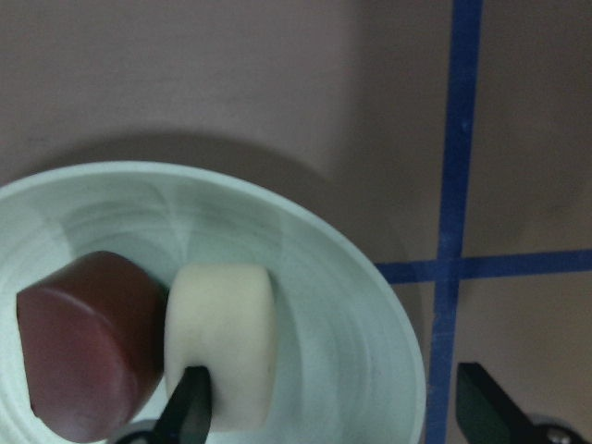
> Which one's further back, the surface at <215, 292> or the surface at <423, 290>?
The surface at <423, 290> is more distant.
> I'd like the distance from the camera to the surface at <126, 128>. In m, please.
About 0.150 m from the camera.
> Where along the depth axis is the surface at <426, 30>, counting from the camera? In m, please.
About 0.141 m from the camera.
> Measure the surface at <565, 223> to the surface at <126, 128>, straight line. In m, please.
About 0.169 m.
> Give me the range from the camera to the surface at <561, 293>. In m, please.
Estimated at 0.178 m.
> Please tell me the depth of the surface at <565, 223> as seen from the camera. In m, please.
Around 0.167 m.
